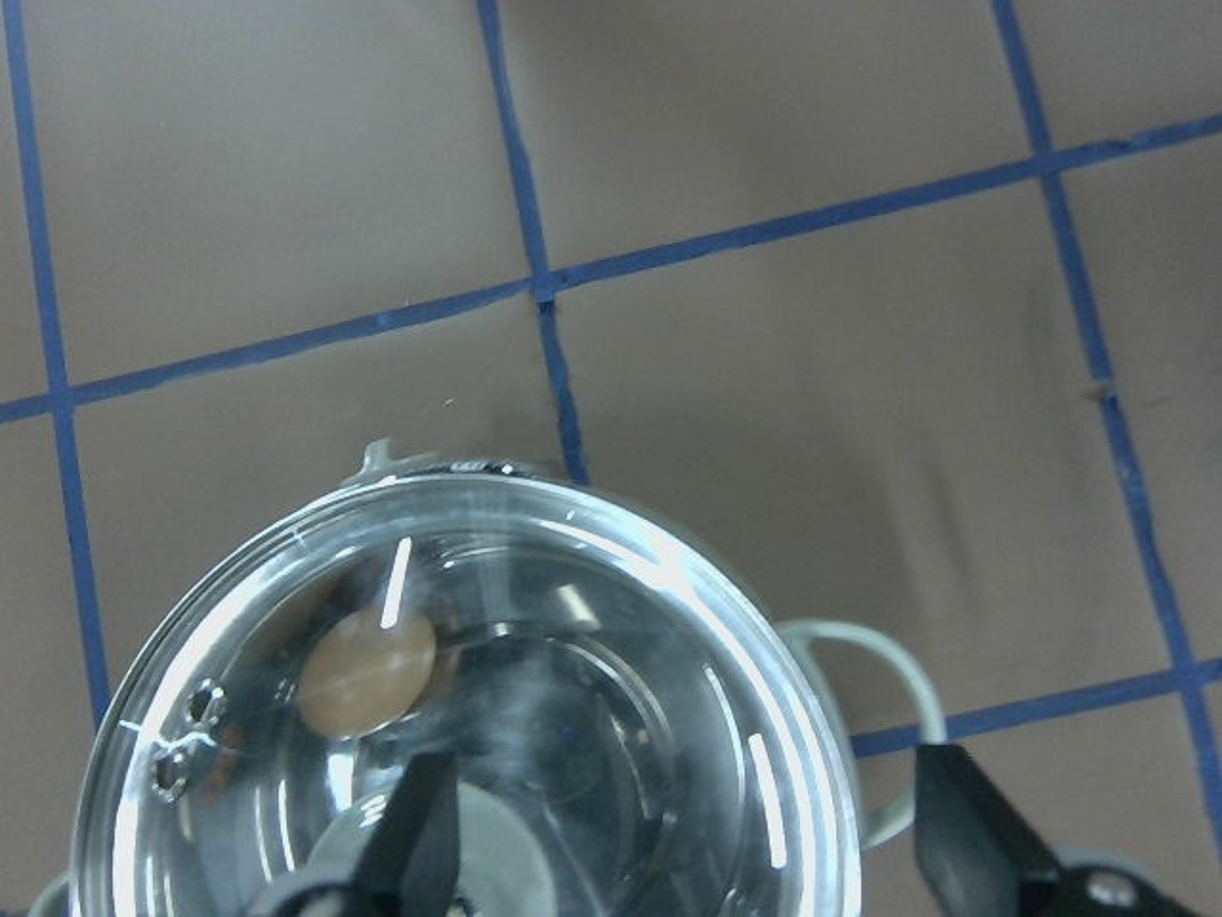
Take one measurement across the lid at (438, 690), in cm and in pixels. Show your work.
Actual size: about 21.8 cm
Edge pixels: (119, 690), (808, 690)
Apparent size = 808 - 119 = 689 px
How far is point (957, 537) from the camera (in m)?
0.398
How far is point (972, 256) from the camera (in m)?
0.410
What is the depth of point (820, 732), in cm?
26.7
